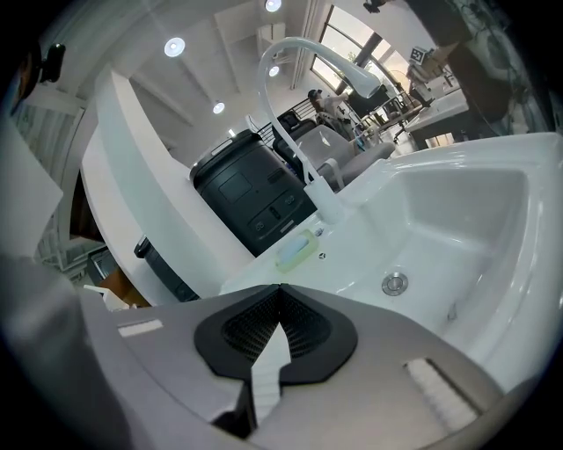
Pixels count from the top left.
Query: I need to know which of the surface at (307,148) and the surface at (370,296) is farther from the camera.
Result: The surface at (307,148).
Query: Say the depth of the surface at (286,101). In centimetres, please.
Result: 469.9 centimetres.
Query: The surface at (309,134) or the surface at (241,120): which one is nearer the camera?
Result: The surface at (309,134).
Query: Is the surface at (335,145) nearer to the camera than the surface at (377,226), or the other way round?
Result: The surface at (377,226).
Query: distance the surface at (335,145) and the surface at (241,120)
In centimetres, please.
Result: 544.0 centimetres.
